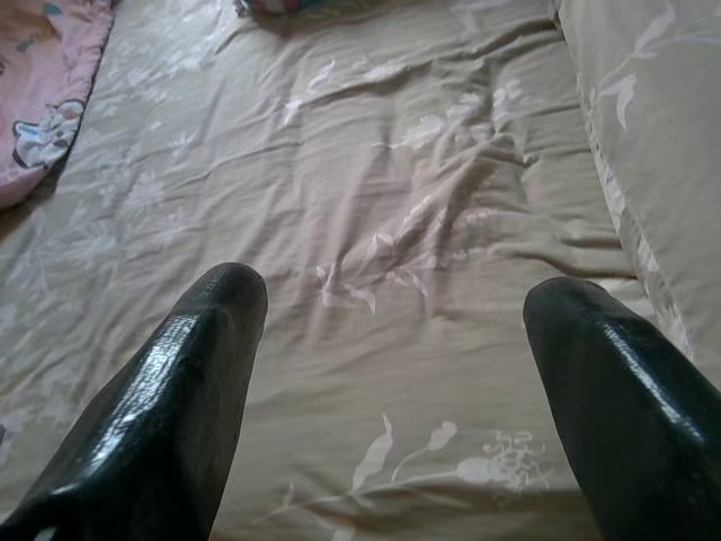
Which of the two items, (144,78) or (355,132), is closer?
(355,132)

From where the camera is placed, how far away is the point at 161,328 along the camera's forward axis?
71 mm

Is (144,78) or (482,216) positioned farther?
(144,78)

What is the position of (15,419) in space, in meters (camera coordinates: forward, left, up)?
(0.521, 0.403, -0.172)

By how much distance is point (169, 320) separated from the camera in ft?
0.239

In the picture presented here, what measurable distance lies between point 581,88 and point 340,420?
0.452 metres

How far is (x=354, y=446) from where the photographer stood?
0.410m

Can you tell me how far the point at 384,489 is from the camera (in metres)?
0.387

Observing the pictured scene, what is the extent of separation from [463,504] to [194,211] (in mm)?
496

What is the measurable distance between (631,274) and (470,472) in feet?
0.775

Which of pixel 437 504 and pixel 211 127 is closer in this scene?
pixel 437 504

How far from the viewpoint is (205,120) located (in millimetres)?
735

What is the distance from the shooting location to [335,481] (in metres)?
0.400

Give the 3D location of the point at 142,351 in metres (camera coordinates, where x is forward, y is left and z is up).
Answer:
(0.067, 0.033, -0.012)

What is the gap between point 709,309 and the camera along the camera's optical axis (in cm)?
30.7

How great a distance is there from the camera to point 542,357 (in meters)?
0.096

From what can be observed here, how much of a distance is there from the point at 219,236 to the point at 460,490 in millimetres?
415

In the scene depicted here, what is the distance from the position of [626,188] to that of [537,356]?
38.8cm

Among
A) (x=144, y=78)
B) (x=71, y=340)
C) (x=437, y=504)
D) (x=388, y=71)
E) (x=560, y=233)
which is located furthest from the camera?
(x=144, y=78)

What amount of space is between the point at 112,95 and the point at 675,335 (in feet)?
3.117

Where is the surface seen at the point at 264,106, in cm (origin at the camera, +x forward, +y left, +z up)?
(71.2, 15.6, 26.1)

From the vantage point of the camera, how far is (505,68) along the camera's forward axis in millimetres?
617

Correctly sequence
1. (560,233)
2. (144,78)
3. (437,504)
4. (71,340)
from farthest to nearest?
(144,78)
(71,340)
(560,233)
(437,504)
